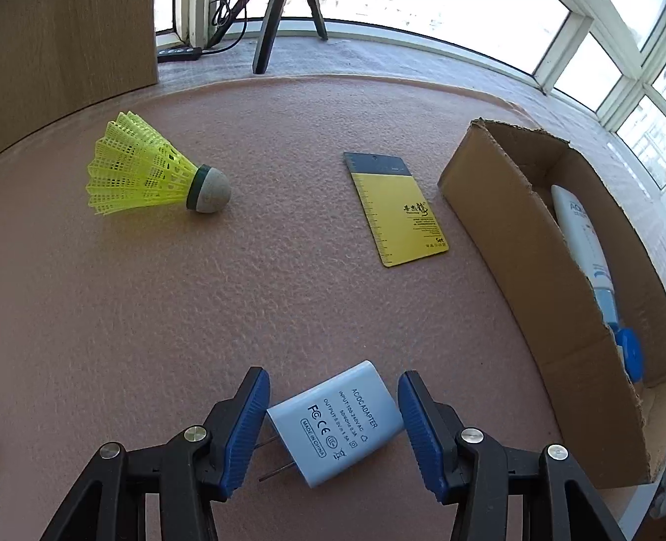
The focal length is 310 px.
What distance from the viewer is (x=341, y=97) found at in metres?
0.267

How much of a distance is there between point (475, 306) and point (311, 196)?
123mm

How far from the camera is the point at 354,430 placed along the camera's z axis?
0.104m

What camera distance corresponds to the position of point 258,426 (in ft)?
0.315

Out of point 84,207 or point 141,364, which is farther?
point 84,207

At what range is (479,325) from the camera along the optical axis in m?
0.164

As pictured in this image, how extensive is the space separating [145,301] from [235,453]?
10.0 cm

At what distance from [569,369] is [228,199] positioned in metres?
0.220

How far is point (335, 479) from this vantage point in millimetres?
110

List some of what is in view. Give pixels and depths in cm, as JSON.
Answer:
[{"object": "pink-covered bench", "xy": [134, 304], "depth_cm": 13.1}, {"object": "white adapter", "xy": [337, 428], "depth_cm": 10.3}]

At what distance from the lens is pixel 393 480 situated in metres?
0.113

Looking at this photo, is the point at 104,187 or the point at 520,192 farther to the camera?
the point at 520,192

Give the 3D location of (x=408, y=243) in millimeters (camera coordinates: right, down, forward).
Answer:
(46, -17, 183)

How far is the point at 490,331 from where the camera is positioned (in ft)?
0.537

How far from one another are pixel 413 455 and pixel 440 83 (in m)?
0.425

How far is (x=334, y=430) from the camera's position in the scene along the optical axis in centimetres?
10.2

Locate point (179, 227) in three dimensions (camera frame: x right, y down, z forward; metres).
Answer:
(-0.088, -0.026, 0.159)
